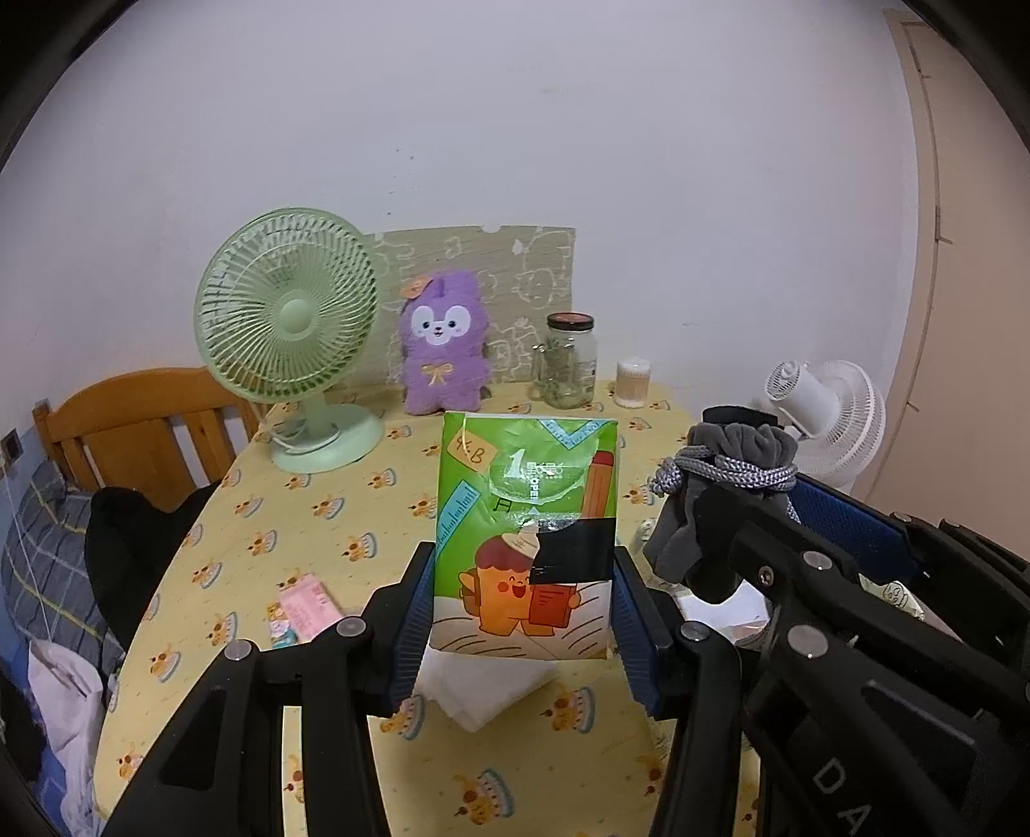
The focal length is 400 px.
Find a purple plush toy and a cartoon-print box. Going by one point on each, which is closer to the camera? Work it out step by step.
Purple plush toy: at (445, 320), depth ≈ 55.5 cm
Cartoon-print box: at (527, 487), depth ≈ 10.8 cm
Comparison: 10.8 < 55.5
Closer to the camera: cartoon-print box
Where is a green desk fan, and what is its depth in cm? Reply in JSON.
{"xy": [284, 309], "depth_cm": 32.0}
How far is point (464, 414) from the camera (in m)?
0.115
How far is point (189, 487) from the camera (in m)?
0.685
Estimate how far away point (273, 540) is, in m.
0.355
